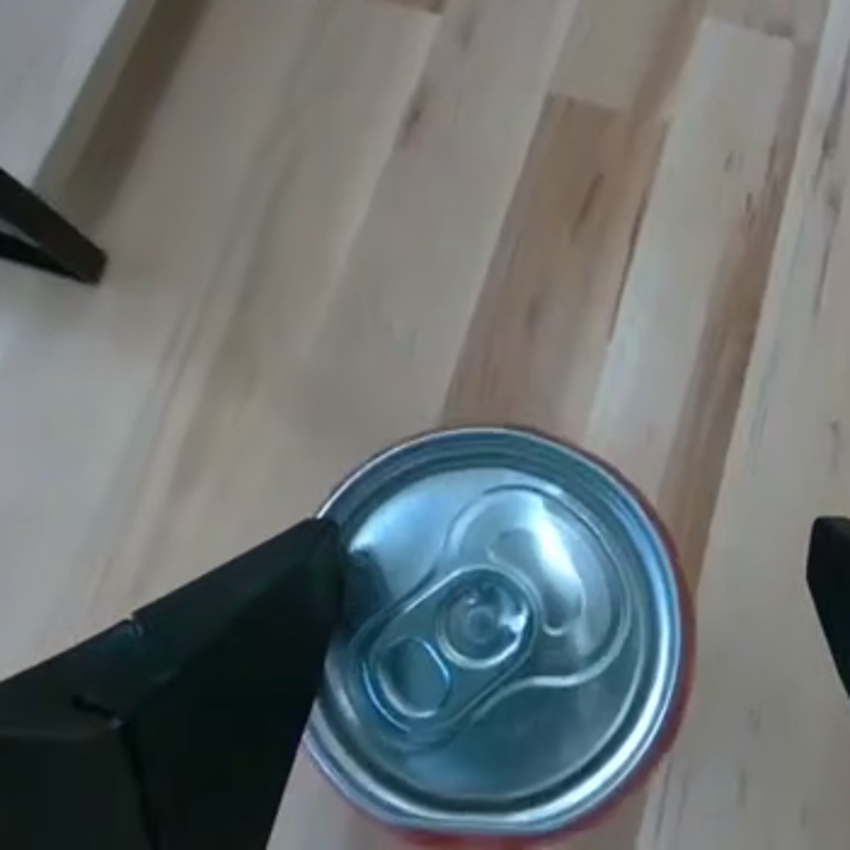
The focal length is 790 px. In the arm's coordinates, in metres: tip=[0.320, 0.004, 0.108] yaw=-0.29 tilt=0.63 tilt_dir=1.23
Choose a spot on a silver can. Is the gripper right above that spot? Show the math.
Silver can: pixel (495, 715)
Going straight down, the gripper lands at: (581, 557)
Gap right in the image ≈ -0.012 m
Gap up in the image ≈ -0.020 m
Image right, in the arm's axes = (cos(yaw), sin(yaw)) = (cos(-0.29), sin(-0.29)) = (0.958, -0.286)
Image up, in the arm's axes = (-sin(yaw), cos(yaw)) = (0.286, 0.958)
Move = gap right × image right + gap up × image up = -0.012 × (0.958, -0.286) + (-0.020) × (0.286, 0.958) = (-0.017, -0.016) m
Target = tip + move = (0.320, 0.004) + (-0.017, -0.016) = (0.303, -0.012) m
Distance to move = √((-0.017)² + (-0.016)²) = 0.023 m
Lined up (within 0.02 m)? 0.023 ≥ 0.02, so no
